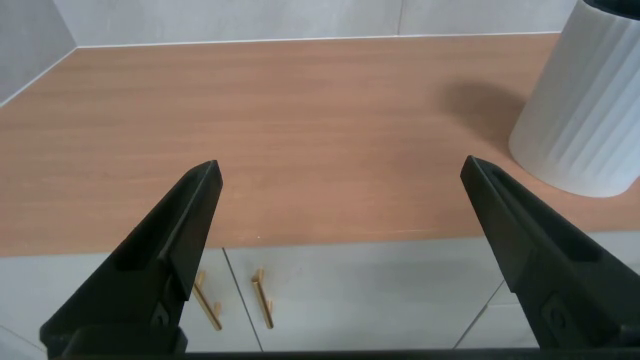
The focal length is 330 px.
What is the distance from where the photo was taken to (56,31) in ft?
2.354

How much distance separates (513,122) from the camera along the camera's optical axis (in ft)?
1.759

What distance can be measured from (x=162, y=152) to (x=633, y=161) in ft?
1.985

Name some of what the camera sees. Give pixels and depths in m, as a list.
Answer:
- holder (586, 110): 0.358 m

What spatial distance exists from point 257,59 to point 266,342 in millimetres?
599

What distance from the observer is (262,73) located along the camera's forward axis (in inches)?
26.18

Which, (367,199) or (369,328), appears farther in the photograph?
(369,328)

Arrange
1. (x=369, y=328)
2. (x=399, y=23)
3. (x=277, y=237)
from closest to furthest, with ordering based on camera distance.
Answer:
(x=277, y=237) < (x=369, y=328) < (x=399, y=23)

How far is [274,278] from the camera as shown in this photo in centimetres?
43.6

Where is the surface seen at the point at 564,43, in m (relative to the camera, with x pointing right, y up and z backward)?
(0.282, 0.162, -0.372)

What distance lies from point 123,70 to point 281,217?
54.9 cm

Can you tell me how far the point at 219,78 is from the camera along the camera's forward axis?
0.650 m

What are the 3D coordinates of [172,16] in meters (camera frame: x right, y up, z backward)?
(-0.345, 0.387, -0.745)

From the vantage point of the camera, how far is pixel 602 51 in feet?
1.078

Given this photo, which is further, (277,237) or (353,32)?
(353,32)

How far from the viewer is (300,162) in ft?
1.517

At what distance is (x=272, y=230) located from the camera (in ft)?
1.229

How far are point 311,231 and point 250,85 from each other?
0.374 metres
